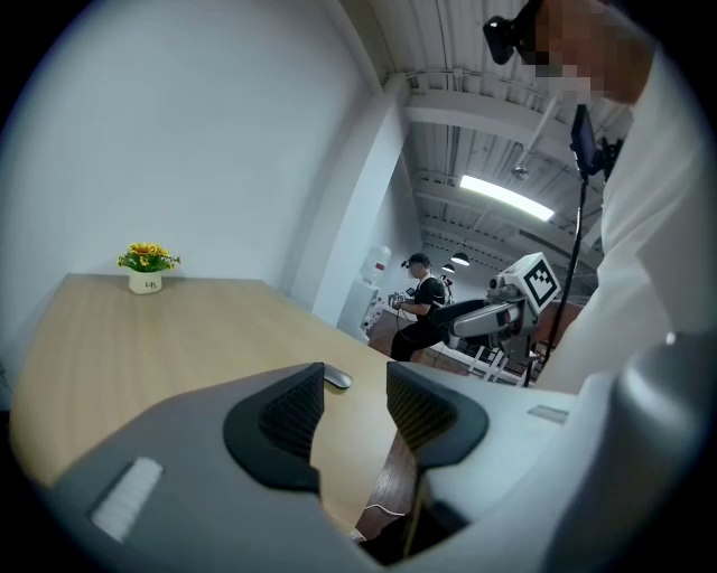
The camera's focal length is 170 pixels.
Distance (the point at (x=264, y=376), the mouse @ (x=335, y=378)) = 40.8 centimeters
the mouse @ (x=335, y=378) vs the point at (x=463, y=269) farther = the point at (x=463, y=269)
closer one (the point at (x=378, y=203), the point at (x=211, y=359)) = the point at (x=211, y=359)
